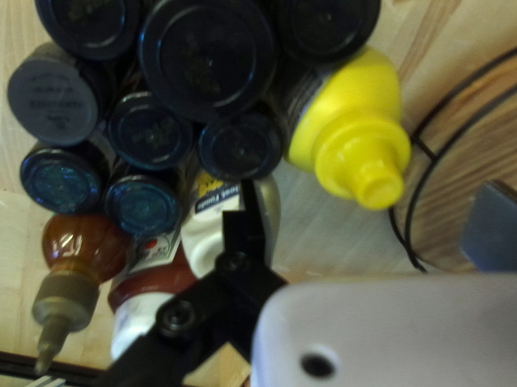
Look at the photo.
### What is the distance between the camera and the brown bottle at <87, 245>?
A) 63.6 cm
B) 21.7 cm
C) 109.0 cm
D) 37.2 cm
B

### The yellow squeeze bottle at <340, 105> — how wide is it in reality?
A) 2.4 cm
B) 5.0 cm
B

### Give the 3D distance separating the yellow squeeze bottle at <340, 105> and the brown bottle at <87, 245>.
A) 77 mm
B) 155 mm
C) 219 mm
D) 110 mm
B

